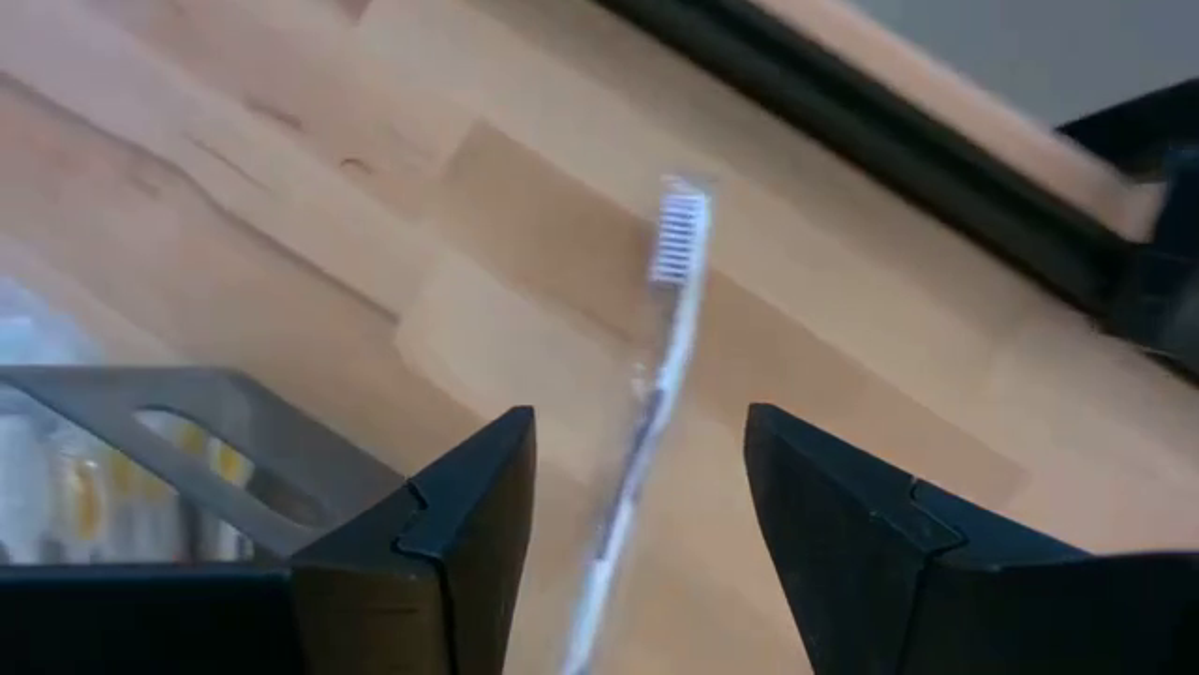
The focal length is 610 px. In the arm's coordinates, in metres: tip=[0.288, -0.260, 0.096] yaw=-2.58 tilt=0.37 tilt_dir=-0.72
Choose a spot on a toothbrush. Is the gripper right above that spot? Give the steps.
Toothbrush: at (673, 368)
Where the gripper would land: (658, 385)
Error right in the picture ≈ 0.005 m
Error up in the picture ≈ 0.006 m
Picture right, in the arm's axes = (cos(yaw), sin(yaw)) = (cos(-2.58), sin(-2.58)) = (-0.846, -0.533)
Picture up, in the arm's axes = (-sin(yaw), cos(yaw)) = (0.533, -0.846)
Move = error right · picture right + error up · picture up = 0.005 · (-0.846, -0.533) + 0.006 · (0.533, -0.846) = (-0.001, -0.008) m
Goal = tip + move = (0.288, -0.260) + (-0.001, -0.008) = (0.287, -0.268) m
Distance to move = √((-0.001)² + (-0.008)²) = 0.008 m
Lined up (within 0.02 m)? 0.008 < 0.02, so yes
